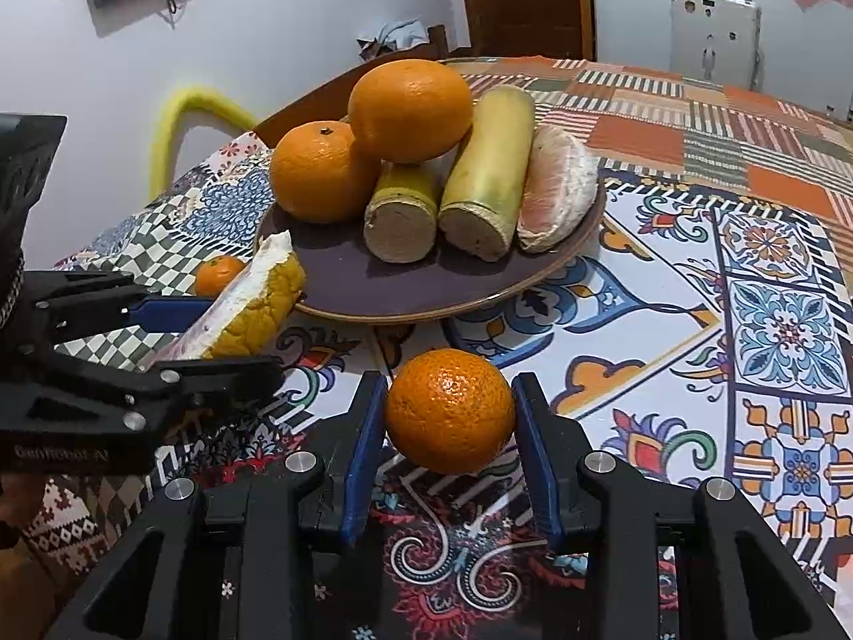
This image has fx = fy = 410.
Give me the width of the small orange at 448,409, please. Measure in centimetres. 3.4
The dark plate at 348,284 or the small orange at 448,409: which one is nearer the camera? small orange
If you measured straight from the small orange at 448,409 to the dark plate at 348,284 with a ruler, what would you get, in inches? 4.2
